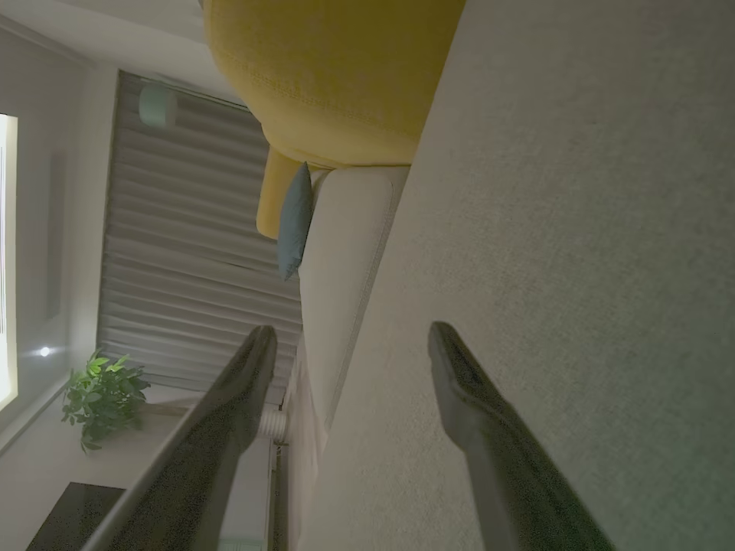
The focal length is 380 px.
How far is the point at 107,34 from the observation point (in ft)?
6.260

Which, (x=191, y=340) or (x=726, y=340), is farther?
(x=191, y=340)

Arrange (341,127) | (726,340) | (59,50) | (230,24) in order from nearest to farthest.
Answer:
(726,340), (230,24), (341,127), (59,50)

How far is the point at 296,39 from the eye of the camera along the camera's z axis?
49.9cm

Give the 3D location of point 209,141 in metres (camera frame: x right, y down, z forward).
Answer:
(-1.438, -1.212, 3.450)

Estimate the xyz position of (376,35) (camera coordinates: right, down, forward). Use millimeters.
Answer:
(11, -309, 509)

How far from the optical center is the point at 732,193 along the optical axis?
122 millimetres

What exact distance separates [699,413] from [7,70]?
11.626ft

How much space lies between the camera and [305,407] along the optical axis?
9.315 ft

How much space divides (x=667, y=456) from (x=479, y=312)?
11.4 centimetres

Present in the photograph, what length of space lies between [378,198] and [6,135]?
307.2 cm

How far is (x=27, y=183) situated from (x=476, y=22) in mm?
3583

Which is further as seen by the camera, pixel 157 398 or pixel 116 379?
pixel 157 398

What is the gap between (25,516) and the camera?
221.0 cm

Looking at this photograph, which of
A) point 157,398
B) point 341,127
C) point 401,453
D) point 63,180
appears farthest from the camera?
point 157,398

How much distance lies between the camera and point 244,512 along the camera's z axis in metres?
2.398

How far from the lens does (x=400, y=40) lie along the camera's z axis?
0.515 metres

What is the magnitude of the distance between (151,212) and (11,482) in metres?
2.434

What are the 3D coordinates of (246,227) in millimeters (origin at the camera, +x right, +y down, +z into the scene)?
(-1186, -468, 3700)

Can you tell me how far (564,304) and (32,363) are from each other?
4.353 m

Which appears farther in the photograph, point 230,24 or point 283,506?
point 283,506

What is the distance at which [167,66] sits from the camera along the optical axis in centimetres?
239.1

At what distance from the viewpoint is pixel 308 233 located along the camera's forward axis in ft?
5.251
